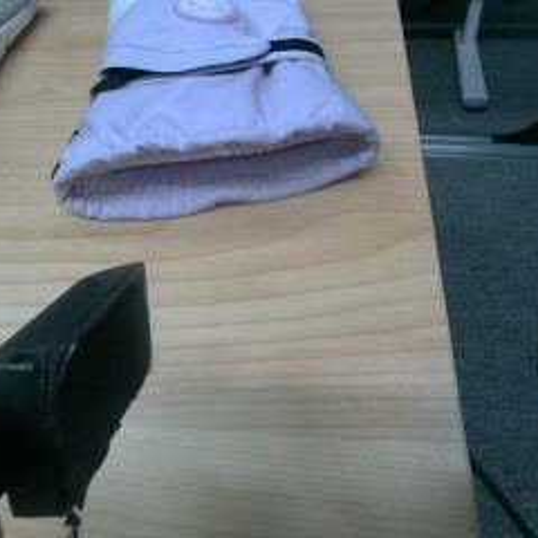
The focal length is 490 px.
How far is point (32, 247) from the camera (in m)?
0.179
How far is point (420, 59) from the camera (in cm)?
159.7
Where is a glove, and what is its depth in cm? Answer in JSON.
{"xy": [220, 124], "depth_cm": 16.9}
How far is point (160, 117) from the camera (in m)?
0.174
